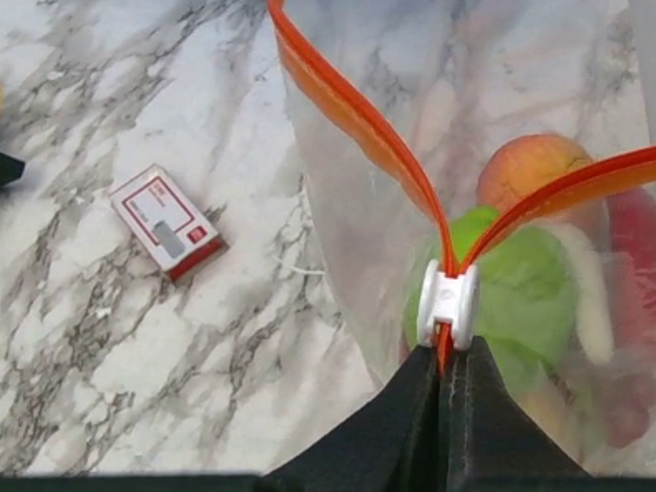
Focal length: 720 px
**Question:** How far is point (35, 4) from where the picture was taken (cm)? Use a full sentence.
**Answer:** By my estimate, point (35, 4) is 60.4 cm from the camera.

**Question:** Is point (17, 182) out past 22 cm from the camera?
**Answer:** yes

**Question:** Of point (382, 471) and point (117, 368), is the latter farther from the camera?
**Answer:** yes

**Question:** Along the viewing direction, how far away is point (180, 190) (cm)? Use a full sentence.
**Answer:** From the lens, point (180, 190) is about 47.5 cm away.

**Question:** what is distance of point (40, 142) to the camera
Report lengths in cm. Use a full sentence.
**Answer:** Point (40, 142) has a depth from the camera of 52.6 cm.

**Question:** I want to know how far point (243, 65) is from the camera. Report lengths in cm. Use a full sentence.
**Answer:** From where the picture was taken, point (243, 65) is about 51.9 cm away.

